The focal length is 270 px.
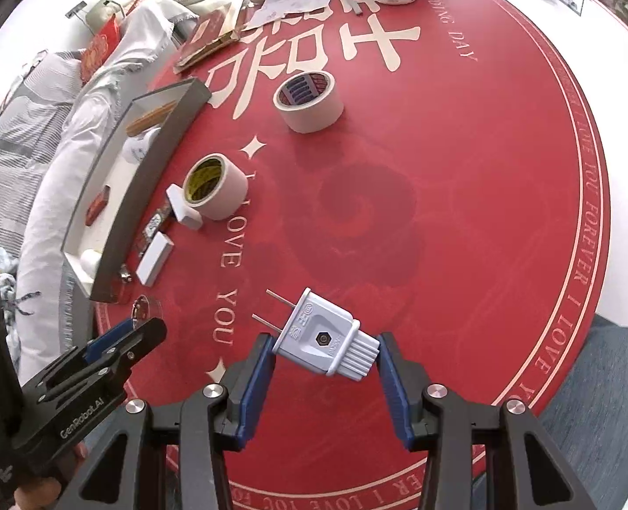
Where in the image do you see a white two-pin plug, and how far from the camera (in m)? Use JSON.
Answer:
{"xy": [323, 338], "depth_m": 0.109}

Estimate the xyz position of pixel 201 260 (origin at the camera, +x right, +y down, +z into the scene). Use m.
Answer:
(-0.094, 0.004, 0.214)

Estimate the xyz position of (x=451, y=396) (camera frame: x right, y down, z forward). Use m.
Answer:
(0.043, 0.044, 0.068)

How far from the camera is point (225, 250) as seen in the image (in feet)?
0.679

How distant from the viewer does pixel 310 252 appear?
7.12 inches

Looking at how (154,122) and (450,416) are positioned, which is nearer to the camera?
(450,416)

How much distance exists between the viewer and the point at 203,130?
0.269 meters

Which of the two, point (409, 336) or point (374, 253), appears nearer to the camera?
point (409, 336)

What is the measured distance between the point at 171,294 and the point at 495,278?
0.825 feet

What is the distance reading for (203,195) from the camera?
8.78 inches

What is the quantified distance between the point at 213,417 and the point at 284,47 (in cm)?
37.6

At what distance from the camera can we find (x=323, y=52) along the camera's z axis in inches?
9.58

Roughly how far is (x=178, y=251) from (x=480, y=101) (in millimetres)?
295

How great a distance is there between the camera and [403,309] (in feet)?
0.494

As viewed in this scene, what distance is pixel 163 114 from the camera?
262 millimetres

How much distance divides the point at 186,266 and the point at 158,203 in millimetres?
100

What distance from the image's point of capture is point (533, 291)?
0.124 m

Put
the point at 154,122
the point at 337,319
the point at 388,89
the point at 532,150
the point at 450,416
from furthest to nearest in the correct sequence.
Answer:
the point at 154,122 > the point at 388,89 > the point at 532,150 > the point at 337,319 > the point at 450,416
